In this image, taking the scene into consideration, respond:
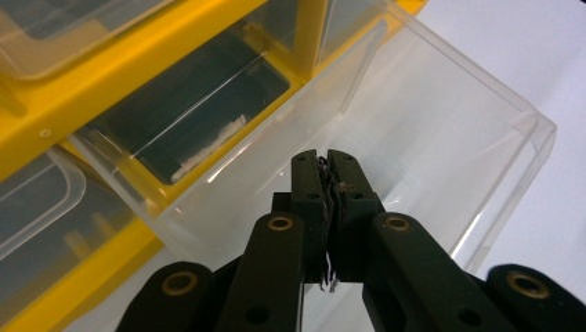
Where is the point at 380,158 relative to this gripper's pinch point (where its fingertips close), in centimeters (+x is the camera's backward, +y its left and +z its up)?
(-9.4, -5.1, 1.3)

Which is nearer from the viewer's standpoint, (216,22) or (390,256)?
(390,256)

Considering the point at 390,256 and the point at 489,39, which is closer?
the point at 390,256

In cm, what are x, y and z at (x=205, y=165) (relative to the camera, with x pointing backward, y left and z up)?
(-17.3, 5.1, 0.1)

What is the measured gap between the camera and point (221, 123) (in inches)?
7.21

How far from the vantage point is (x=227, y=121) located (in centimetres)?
18.4

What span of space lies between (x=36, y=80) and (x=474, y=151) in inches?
9.52

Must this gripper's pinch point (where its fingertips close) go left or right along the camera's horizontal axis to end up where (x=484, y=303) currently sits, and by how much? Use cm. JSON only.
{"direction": "right", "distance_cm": 2.3}

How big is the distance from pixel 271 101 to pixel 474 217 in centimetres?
15.4

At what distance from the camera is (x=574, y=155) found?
0.222 m

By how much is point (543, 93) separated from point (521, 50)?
0.142 feet

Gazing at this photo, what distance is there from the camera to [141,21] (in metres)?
0.085

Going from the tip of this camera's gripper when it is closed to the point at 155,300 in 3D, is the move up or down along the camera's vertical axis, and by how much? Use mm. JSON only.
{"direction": "down", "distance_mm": 17}

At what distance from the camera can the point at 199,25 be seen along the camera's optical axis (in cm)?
9.3

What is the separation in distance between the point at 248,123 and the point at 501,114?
194 mm

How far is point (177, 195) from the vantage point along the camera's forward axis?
6.48 inches

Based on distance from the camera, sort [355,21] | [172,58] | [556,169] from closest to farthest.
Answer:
[172,58] → [355,21] → [556,169]

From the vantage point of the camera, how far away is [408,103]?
0.741 feet

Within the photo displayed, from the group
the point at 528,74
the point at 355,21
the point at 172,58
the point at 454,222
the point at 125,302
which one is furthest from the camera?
the point at 528,74

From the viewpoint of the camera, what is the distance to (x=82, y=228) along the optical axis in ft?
0.488

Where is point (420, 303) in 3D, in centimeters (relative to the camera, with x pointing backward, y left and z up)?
(-5.1, -2.2, -2.3)

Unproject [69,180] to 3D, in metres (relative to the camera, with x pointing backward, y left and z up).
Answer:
(-0.085, 0.064, -0.004)

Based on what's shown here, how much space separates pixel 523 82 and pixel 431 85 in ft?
0.260

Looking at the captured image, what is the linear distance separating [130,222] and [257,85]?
109 millimetres

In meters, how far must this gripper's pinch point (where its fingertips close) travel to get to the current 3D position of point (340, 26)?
0.090

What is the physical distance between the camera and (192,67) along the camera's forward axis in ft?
0.627

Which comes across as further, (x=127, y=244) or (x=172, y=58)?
(x=127, y=244)
